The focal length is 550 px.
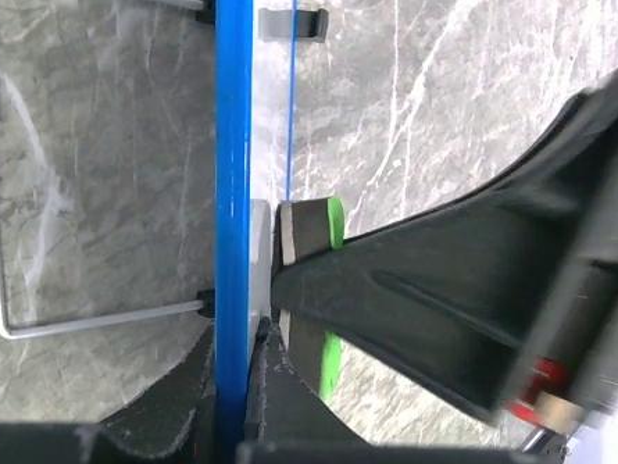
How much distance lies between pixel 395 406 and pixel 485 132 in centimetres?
23.8

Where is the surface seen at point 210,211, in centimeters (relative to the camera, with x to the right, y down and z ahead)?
(-5.3, -1.1, 29.1)

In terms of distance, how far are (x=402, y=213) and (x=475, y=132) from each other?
0.107 meters

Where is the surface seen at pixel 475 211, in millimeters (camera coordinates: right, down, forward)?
(48, -6, 161)

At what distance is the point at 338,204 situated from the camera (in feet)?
0.601

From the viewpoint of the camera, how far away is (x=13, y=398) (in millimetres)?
231

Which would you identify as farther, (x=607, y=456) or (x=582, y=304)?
(x=607, y=456)

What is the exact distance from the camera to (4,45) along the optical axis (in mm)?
212

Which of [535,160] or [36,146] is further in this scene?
[36,146]

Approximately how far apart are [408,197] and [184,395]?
1.113ft

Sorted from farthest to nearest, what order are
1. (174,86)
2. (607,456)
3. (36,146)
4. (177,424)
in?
(607,456) → (174,86) → (36,146) → (177,424)

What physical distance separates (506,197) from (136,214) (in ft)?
0.573

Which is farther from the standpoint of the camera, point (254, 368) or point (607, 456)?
point (607, 456)

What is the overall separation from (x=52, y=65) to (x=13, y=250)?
0.263 ft

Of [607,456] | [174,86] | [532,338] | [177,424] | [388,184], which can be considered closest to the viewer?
[177,424]

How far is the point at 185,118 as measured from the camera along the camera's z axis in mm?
273

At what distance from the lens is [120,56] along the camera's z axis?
245mm

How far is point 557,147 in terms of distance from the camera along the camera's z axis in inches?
5.84

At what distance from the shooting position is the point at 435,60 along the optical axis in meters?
0.406

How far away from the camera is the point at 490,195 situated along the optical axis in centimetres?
15.7

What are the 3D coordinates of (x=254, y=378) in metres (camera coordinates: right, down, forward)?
(-0.010, 0.027, 0.100)

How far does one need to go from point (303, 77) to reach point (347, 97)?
0.129 ft

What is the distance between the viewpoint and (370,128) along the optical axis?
1.211ft
